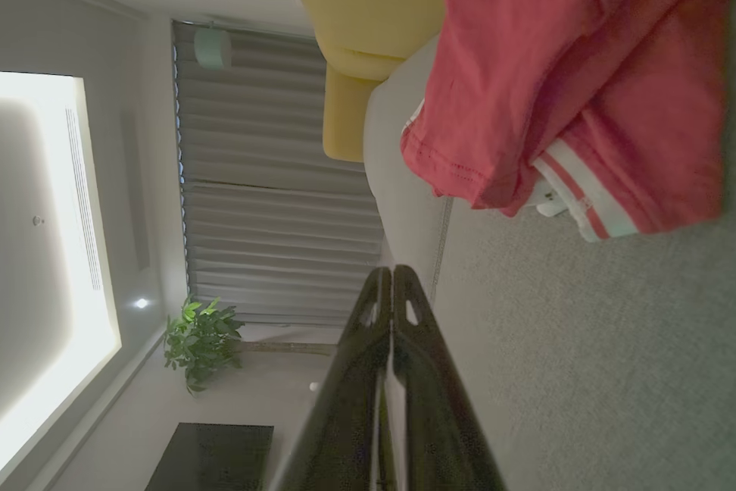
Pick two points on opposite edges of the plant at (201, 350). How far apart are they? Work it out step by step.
True size ~ 73.1 cm
Edge pixels: (199, 390), (204, 308)
Size in pixels = sqrt((204 - 199)**2 + (390 - 308)**2) = 82 px
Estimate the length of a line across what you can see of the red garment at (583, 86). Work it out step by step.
True size ~ 13.6 cm
Edge pixels: (429, 78), (724, 95)
Size in pixels = sqrt((724 - 429)**2 + (95 - 78)**2) = 295 px
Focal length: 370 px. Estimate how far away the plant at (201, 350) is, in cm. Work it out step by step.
Distance = focal length * true size / size in pixels = 370 * 73.1 / 82 = 329.8 cm
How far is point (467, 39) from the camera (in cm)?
17.6
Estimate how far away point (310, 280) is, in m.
4.128
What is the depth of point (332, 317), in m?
4.305
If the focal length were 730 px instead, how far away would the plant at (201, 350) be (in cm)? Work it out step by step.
Distance = focal length * true size / size in pixels = 730 * 73.1 / 82 = 650.8 cm
